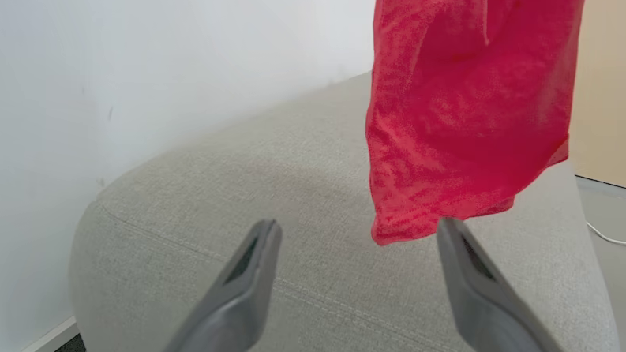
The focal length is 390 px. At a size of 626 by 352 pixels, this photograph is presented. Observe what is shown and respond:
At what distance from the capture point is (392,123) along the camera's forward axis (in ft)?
0.709

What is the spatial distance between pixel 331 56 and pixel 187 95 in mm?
517

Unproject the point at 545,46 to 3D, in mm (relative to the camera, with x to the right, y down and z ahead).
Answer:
(127, -71, 203)

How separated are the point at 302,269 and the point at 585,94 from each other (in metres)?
1.374

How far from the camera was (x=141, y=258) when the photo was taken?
36.9cm

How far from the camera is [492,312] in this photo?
71 mm

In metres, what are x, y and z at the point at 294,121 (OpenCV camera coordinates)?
(-0.026, -0.077, 0.562)

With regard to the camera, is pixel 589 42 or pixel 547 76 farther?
pixel 589 42

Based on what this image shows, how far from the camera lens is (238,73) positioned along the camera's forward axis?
30.11 inches

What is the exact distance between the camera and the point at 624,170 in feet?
4.176

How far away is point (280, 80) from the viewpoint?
0.894 meters

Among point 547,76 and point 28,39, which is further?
point 28,39

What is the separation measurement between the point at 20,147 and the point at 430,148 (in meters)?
0.467

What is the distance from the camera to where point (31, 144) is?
1.542 ft

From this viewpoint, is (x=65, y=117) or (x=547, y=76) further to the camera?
(x=65, y=117)

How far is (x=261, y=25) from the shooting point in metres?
0.786

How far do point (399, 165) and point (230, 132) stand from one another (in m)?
0.360

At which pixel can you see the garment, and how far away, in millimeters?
[467,95], 213 millimeters
